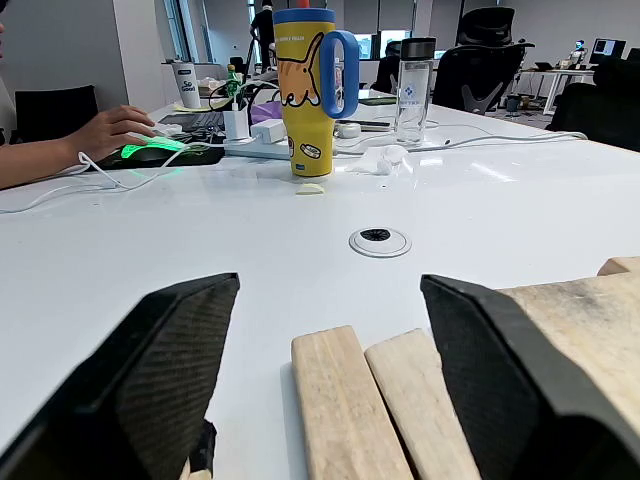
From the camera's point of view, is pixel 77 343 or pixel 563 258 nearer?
pixel 77 343

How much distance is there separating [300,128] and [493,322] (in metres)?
0.443

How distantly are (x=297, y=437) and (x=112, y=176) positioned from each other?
0.533m

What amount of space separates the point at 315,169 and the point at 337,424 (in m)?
0.416

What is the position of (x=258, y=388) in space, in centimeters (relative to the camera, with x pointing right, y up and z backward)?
(-3.5, -6.6, -15.7)

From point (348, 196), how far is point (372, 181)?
0.070 m

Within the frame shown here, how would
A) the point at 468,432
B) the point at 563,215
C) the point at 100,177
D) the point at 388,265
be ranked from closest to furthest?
the point at 468,432, the point at 388,265, the point at 563,215, the point at 100,177

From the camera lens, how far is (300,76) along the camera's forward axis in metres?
0.407

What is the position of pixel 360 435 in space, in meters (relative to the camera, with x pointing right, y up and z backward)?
(0.013, -0.067, -0.117)

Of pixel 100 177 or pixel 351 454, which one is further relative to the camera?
pixel 100 177

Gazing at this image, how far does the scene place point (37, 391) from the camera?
15.7 centimetres

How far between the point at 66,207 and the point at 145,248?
193mm

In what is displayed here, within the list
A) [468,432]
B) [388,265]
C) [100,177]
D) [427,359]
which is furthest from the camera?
[100,177]

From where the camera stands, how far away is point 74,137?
51.6 cm

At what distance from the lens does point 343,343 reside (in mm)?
154

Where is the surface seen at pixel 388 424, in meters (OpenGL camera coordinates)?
(0.025, -0.065, -0.120)

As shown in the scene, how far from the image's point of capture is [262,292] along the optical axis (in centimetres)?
22.6

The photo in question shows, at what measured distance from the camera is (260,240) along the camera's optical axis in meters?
0.297

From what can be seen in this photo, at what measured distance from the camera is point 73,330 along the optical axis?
19.6 cm

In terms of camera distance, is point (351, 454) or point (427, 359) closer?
point (351, 454)

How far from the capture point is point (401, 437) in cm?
12.0

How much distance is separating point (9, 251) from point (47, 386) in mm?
216

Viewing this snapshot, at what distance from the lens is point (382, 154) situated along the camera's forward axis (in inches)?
21.16
